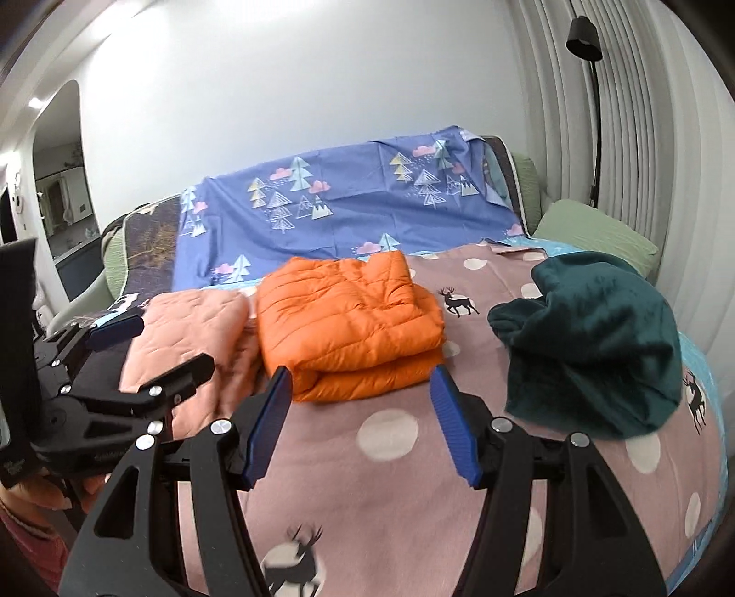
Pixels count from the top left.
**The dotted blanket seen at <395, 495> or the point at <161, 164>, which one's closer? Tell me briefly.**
The dotted blanket seen at <395, 495> is closer.

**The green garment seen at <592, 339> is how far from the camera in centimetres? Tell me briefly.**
19.4 cm from the camera.

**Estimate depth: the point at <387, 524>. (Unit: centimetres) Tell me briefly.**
Somewhere near 19.1 cm.

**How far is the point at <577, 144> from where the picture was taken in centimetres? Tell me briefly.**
Around 77.5 cm.

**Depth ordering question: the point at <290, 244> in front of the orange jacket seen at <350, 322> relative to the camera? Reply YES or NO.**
NO.

